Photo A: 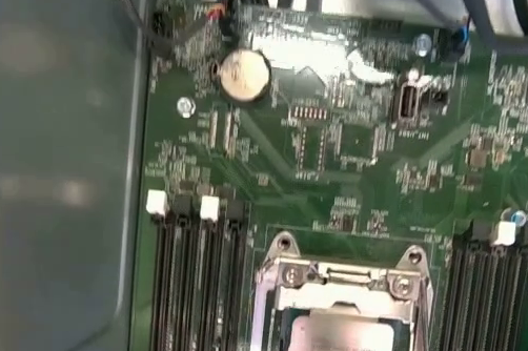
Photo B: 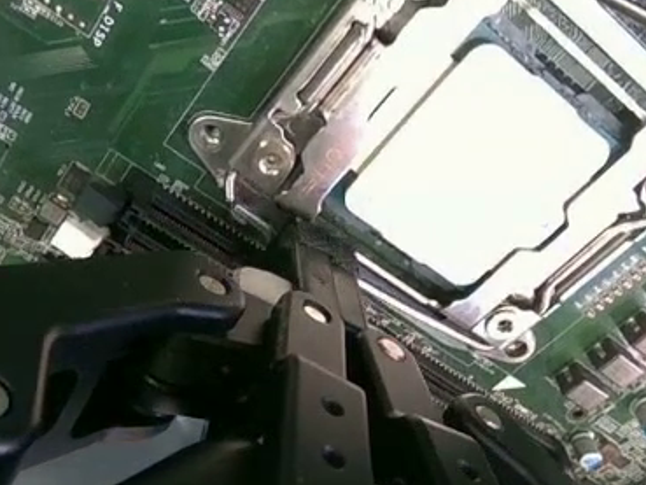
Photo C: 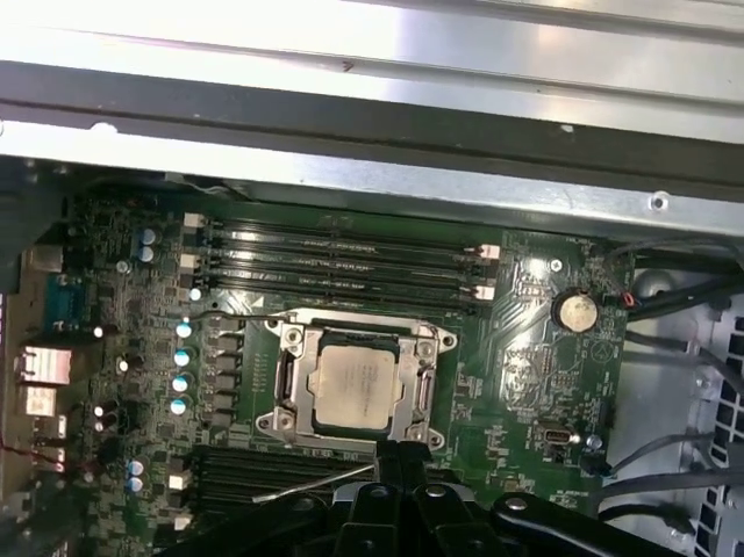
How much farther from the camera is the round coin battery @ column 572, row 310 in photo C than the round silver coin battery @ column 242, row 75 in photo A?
3.0 inches
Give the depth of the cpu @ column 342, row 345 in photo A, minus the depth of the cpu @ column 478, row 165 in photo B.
1.3 inches
